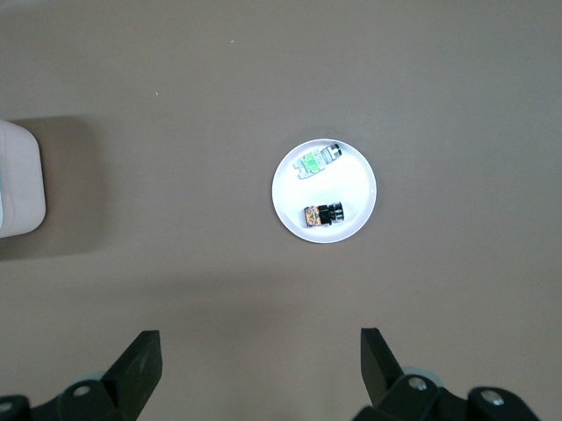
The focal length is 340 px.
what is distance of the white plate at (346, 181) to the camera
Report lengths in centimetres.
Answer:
61.3 centimetres
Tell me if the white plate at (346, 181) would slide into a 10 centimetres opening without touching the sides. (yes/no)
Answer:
no
